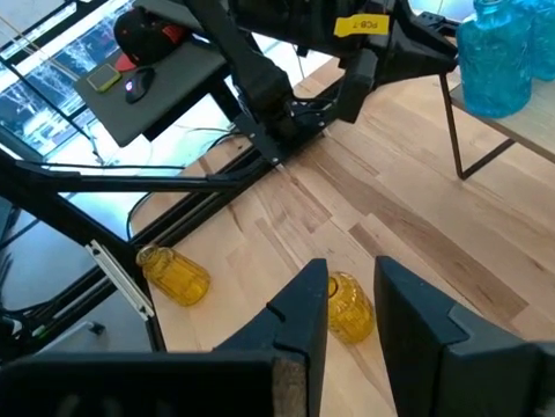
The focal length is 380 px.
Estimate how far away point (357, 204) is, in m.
0.572
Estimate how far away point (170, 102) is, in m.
0.905
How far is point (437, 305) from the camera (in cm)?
7.5
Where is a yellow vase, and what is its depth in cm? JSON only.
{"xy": [172, 272], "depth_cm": 54.2}
